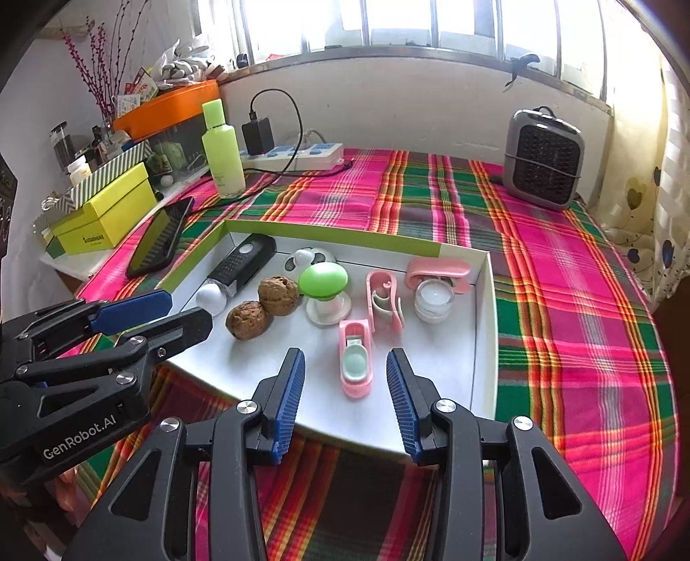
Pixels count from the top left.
Which is more close to camera, the point at (432, 157) or the point at (278, 486)? Use a full sentence.
Between the point at (432, 157) and the point at (278, 486), the one more in the foreground is the point at (278, 486).
Is the point at (344, 469) less than 8 cm out from the lens? Answer yes or no.
no
Camera distance of the point at (369, 124)? Use a full sentence.
The depth of the point at (369, 124) is 49 cm.
Farther one, the point at (344, 190) or the point at (227, 428)? Use a full sentence.
In terms of distance to the camera, between the point at (344, 190) and the point at (227, 428) the larger belongs to the point at (344, 190).
Distance of the point at (149, 201) from camera < 20 cm? Answer yes or no.
no
